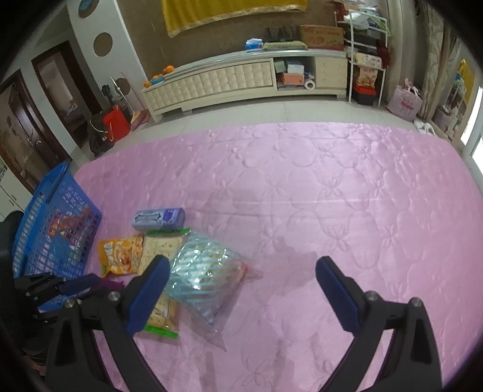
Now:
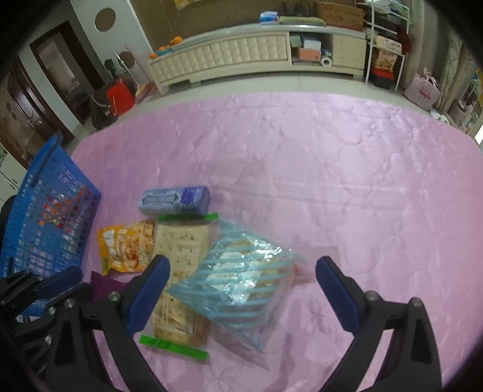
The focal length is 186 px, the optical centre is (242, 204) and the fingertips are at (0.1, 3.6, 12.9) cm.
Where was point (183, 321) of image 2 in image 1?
[161, 307]
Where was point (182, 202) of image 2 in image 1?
[163, 219]
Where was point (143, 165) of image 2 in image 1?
[136, 190]
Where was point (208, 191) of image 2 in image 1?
[184, 211]
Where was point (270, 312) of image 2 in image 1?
[223, 300]
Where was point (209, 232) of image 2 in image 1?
[182, 241]
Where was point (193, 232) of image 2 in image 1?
[171, 241]
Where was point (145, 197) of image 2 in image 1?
[137, 216]
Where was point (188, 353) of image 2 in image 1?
[164, 334]
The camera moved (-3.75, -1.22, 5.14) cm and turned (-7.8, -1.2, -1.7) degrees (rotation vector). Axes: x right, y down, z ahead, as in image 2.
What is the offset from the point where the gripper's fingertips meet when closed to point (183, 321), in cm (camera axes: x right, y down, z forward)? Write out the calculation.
Same point in image 1: (161, 307)
Lens distortion: large, but it has little effect on this depth
Corrected for the turn = (161, 307) rotated by (7.8, 1.2, 1.7) degrees = (168, 273)
Shift in y = 273 − 321 = -48 px
Pixels from centre = 273 − 204 = 69 px
Depth = (focal length × move down − pixels from centre × move ahead) ÷ shift = (186 × (-1.22) − 69 × 5.14) ÷ (-48) = (-226.92 − 354.66) ÷ (-48) = -581.58 ÷ (-48) = 12.1 cm
Right of the camera ≈ -4.7 cm
Down from the camera ≈ 9.3 cm
Offset = (right, down, depth) − fingertips = (-4.7, 9.3, 12.1) − (0.1, 3.6, 12.9) = (-4.8, 5.7, -0.8) cm
Would closing now pinch that exact spot? no
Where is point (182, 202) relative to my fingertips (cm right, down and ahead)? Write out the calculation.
Same point in image 1: (163, 219)
Lens distortion: too large to triangulate
Estimated depth ≈ 16.7 cm
Right of the camera ≈ -5.7 cm
Down from the camera ≈ -0.3 cm
Offset = (right, down, depth) − fingertips = (-5.7, -0.3, 16.7) − (0.1, 3.6, 12.9) = (-5.8, -3.9, 3.8) cm
Would closing now pinch that exact spot? no
